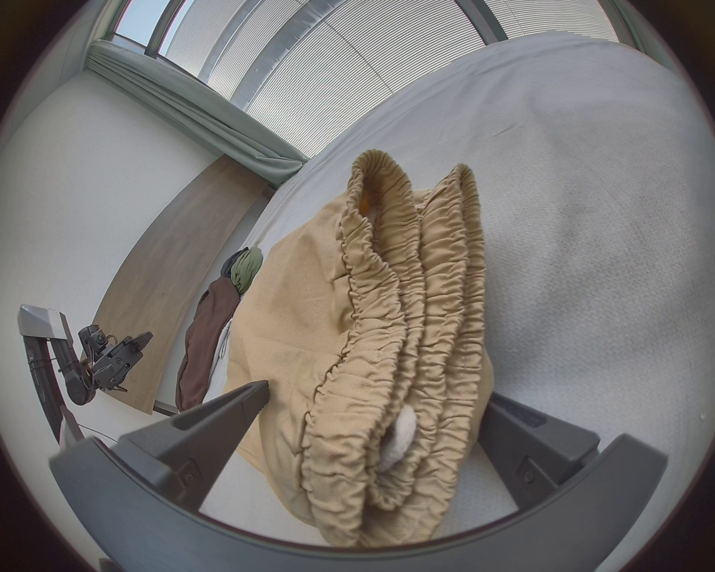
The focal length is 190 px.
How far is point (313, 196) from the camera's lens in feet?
1.247

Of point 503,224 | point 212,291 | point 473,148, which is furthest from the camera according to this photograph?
point 212,291

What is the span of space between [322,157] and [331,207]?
71.4 centimetres

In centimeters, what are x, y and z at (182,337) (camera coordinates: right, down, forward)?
(-77.5, 22.8, 65.8)

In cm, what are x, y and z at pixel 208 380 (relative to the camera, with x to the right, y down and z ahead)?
(-30.9, 19.5, 31.6)

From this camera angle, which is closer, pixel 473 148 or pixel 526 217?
pixel 526 217

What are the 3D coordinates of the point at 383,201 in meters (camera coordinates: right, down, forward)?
(0.013, -0.040, 0.086)

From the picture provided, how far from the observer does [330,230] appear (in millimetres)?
131

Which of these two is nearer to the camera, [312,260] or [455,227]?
[455,227]

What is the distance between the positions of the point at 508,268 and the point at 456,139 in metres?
0.149

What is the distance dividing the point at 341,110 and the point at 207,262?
3.580 feet

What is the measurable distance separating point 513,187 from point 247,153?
1.386 meters

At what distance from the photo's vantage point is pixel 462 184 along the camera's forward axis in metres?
0.073

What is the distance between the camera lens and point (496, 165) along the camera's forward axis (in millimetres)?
97

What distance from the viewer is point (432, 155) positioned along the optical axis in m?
0.153

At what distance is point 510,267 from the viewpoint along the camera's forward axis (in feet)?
0.231

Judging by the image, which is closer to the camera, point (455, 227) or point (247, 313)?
point (455, 227)

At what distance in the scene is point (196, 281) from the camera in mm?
764

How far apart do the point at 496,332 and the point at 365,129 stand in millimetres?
611

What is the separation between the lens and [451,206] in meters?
0.071

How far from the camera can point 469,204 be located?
73 millimetres

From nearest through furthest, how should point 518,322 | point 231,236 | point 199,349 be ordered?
1. point 518,322
2. point 199,349
3. point 231,236

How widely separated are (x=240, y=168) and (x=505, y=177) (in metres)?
1.489
